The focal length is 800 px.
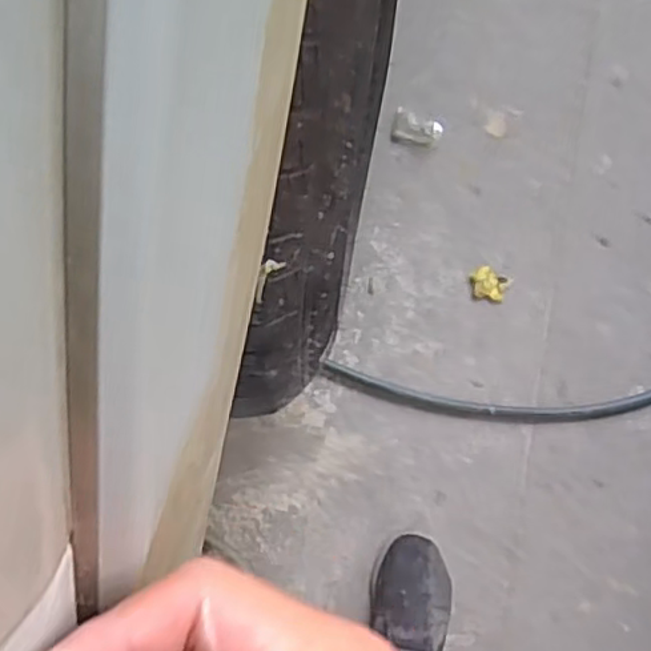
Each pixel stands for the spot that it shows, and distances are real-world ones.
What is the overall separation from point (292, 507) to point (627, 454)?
0.436 meters

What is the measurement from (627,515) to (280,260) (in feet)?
2.585

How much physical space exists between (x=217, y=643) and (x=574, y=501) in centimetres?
93.5

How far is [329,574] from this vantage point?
998 mm

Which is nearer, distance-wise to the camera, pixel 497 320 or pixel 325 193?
pixel 325 193

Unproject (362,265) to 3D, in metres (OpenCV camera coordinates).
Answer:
(0.047, -0.075, 1.013)

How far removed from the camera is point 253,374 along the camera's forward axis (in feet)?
1.613

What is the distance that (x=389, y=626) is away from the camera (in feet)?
3.157

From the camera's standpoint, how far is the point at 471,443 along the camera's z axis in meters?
1.026

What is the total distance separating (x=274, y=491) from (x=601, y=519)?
424 millimetres

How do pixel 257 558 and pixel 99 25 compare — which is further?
pixel 257 558

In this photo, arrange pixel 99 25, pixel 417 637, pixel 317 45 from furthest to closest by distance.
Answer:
pixel 417 637 > pixel 317 45 > pixel 99 25

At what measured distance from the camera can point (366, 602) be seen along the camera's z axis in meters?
1.005

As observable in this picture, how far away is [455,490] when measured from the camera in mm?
1025

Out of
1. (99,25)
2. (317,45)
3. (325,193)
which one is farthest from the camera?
(325,193)

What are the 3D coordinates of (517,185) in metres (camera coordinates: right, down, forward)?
(0.241, -0.175, 1.025)

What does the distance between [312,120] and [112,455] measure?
25.9cm

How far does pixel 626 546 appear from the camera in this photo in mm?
1036

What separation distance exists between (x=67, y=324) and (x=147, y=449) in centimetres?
4.0

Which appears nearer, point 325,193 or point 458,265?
point 325,193

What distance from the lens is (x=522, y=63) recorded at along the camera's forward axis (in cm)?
102.2

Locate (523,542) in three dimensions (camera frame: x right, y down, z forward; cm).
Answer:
(25.5, 28.0, 102.3)

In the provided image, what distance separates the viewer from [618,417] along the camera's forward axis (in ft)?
3.363
